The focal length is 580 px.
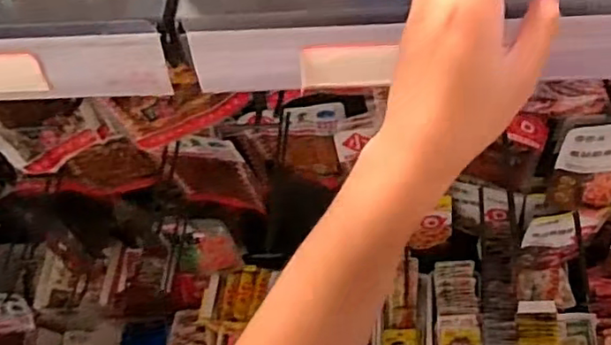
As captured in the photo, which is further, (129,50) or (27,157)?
(27,157)

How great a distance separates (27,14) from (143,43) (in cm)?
9.9

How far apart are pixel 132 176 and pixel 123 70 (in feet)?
2.433

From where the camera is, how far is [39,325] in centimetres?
146.2

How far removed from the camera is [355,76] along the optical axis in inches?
16.39

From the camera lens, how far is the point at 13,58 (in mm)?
458

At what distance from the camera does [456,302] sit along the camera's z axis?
1.244 metres

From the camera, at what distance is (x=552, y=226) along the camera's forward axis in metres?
1.047

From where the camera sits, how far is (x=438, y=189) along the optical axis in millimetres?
310

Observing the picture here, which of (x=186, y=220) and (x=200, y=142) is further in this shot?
(x=186, y=220)

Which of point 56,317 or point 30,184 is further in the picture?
point 56,317

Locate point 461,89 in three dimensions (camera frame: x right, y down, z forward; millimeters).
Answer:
(79, -41, 285)

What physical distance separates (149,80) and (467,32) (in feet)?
0.828

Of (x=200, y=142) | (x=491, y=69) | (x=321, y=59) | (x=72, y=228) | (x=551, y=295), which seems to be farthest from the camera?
(x=72, y=228)

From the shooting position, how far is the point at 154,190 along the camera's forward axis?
120.2 centimetres

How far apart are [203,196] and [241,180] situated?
140 mm

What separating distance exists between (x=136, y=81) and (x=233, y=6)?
0.294 feet

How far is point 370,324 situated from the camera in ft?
1.215

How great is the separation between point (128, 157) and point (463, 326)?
2.534ft

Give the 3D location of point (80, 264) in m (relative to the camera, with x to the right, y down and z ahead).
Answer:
(-0.492, 0.215, 1.392)

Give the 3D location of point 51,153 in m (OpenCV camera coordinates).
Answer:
(-0.328, -0.020, 0.846)

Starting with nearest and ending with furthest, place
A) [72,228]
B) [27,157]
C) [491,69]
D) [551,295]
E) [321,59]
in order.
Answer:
[491,69]
[321,59]
[27,157]
[551,295]
[72,228]

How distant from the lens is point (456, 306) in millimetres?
1243
